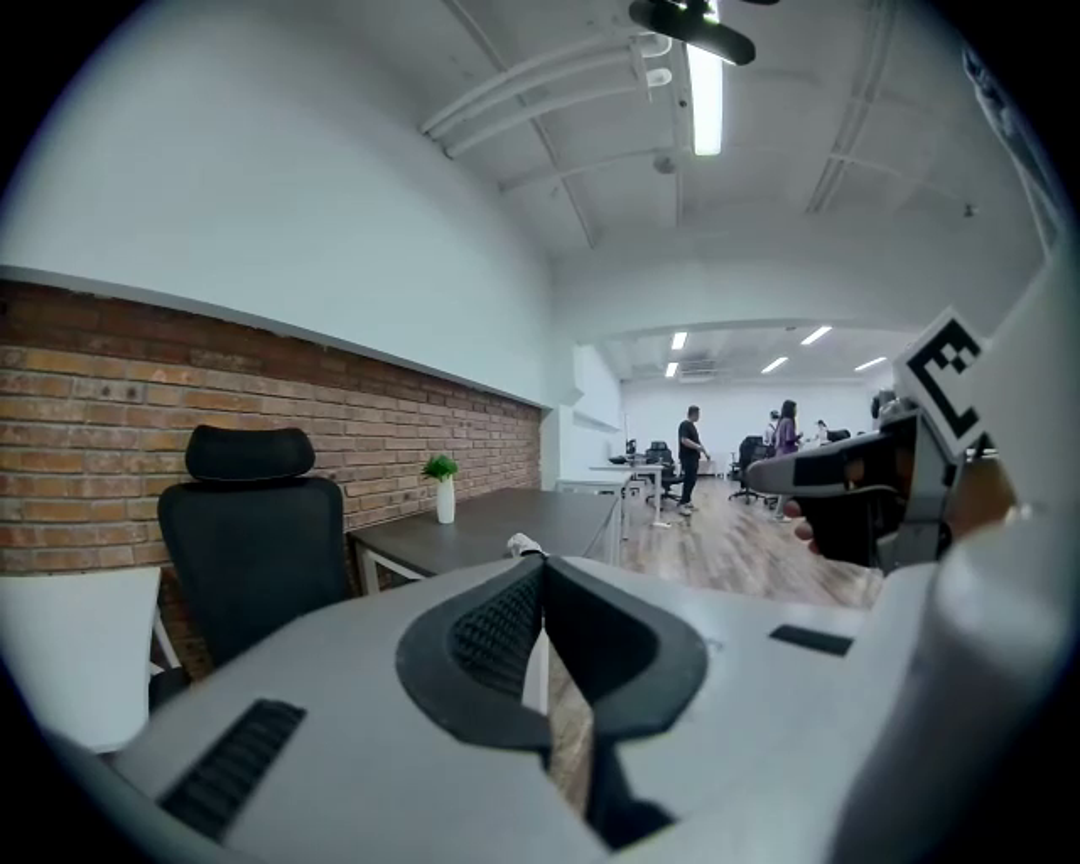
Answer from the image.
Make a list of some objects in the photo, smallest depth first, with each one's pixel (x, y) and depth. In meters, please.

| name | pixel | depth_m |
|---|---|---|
| green plant | [441, 468] | 0.963 |
| white vase | [446, 502] | 1.004 |
| white table | [594, 481] | 2.178 |
| black office chair | [751, 449] | 3.803 |
| black office chair | [658, 453] | 3.997 |

